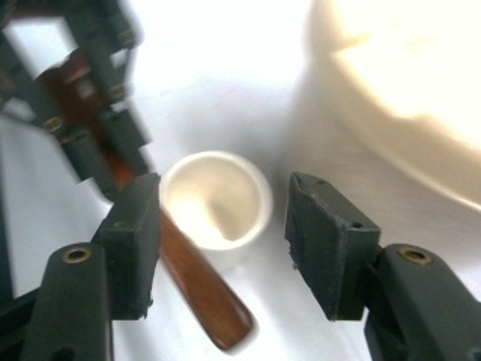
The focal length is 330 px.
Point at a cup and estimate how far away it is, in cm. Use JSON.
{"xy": [215, 194], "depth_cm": 23.9}
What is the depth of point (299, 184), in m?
0.095
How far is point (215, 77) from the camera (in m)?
0.329
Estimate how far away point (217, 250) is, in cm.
17.3
